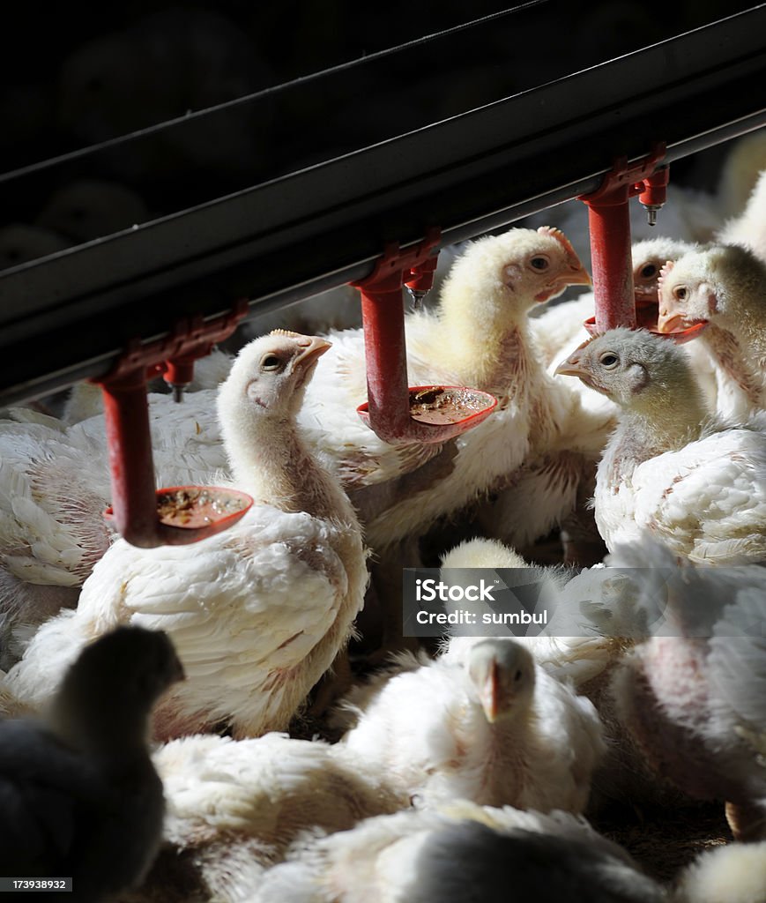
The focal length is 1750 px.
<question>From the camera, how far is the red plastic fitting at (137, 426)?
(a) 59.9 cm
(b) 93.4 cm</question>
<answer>b</answer>
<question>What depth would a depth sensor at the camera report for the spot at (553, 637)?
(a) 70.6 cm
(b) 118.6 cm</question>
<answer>b</answer>
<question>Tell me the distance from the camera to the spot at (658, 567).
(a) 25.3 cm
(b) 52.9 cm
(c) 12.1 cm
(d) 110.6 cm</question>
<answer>d</answer>
